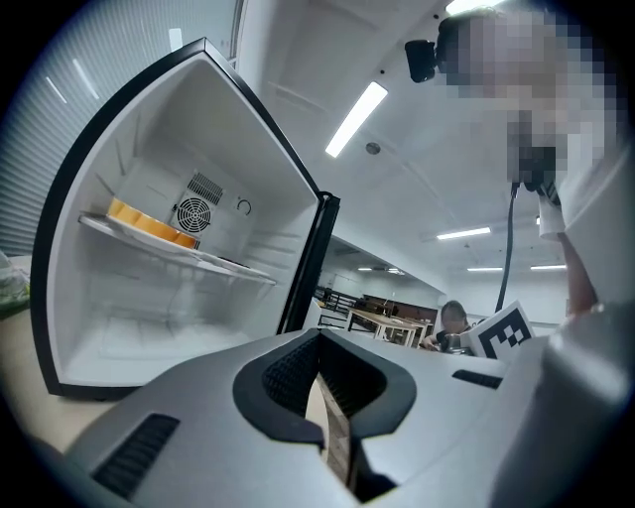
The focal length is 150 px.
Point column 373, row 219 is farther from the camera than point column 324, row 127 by 1.51 metres.
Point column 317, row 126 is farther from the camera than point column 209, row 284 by 1.60 metres.
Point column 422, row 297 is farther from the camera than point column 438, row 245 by 0.78 metres.
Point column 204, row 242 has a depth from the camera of 0.33 metres.
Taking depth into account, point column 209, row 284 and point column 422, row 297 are 6.14 metres apart.
